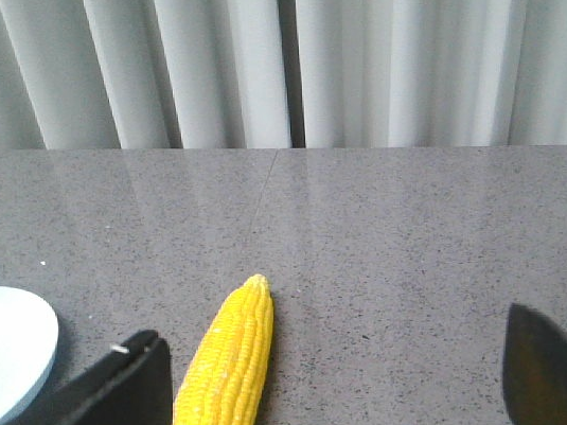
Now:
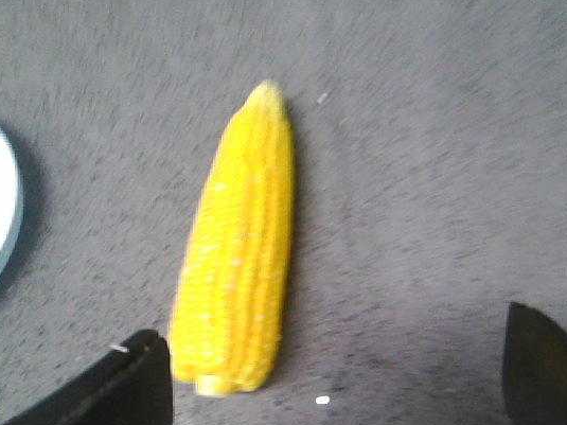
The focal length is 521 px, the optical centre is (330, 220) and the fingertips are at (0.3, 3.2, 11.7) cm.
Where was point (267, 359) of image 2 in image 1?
out of view
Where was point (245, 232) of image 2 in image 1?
[233, 357]
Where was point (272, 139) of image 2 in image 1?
[260, 304]
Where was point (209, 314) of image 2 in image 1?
[199, 408]
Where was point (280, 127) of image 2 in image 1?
[266, 299]
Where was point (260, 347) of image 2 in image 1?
out of view
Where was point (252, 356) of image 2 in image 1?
out of view
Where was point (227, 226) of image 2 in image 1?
[220, 352]
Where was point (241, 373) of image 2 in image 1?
out of view
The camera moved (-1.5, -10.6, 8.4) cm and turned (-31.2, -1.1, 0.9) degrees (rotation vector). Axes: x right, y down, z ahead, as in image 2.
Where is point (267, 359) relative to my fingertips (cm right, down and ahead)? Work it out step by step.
Match in image 1: out of view, so can't triangulate
Depth ≈ 24.3 cm
Right of the camera = (x - centre x) * depth / focal length = (267 - 330) * 24.3 / 521 = -2.9 cm
Down from the camera = (y - centre y) * depth / focal length = (359 - 220) * 24.3 / 521 = 6.5 cm
Offset = (right, down, depth) - fingertips = (-2.9, 6.5, 24.3) - (0.3, 3.2, 11.7) = (-3.2, 3.3, 12.6) cm
Between the fingers? no
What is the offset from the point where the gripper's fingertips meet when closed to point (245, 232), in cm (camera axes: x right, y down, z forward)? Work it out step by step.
Match in image 1: (233, 357)
Lens distortion: small
Without the rotation = (233, 357) rotated by (31.2, 1.1, -0.9) degrees = (243, 68)
Disparity in y = 68 - 232 = -164 px
Pixels from centre = 68 - 220 = -152 px
Depth = (focal length * move down - pixels from centre * move ahead) / disparity = (521 * (-10.6) - (-152) * 8.4) / (-164) = (-5522.6 - (-1276.8)) / (-164) = -4245.8 / (-164) = 25.9 cm
Right of the camera = (x - centre x) * depth / focal length = (245 - 330) * 25.9 / 521 = -4.2 cm
Down from the camera = (y - centre y) * depth / focal length = (232 - 220) * 25.9 / 521 = 0.6 cm
Offset = (right, down, depth) - fingertips = (-4.2, 0.6, 25.9) - (0.3, 3.2, 11.7) = (-4.5, -2.6, 14.2) cm
Between the fingers? no
